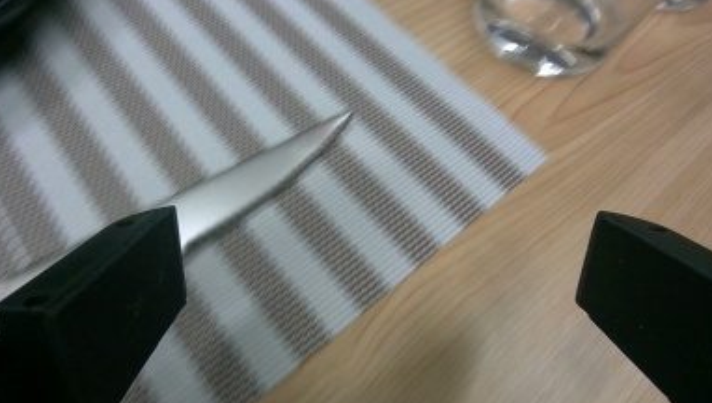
Operator: Does the gap between the lens and the placemat near column 386, row 144 exceed 400 mm? Reply YES or NO.
Robot: NO
Operator: Could you work out the distance between the placemat near column 386, row 144 and the knife near column 256, row 176?
Robot: Around 49 mm
Operator: How far into the scene is the knife near column 256, row 176, counting from the camera?
Robot: Around 133 mm
Operator: For the point at column 653, row 316 and the point at column 355, row 288, which is farther from the camera?
Robot: The point at column 355, row 288
Operator: the depth at the point at column 591, row 278?
Robot: Around 82 mm
Operator: Tell me the distance from the viewpoint to the point at column 185, row 183.
Robot: Around 132 mm
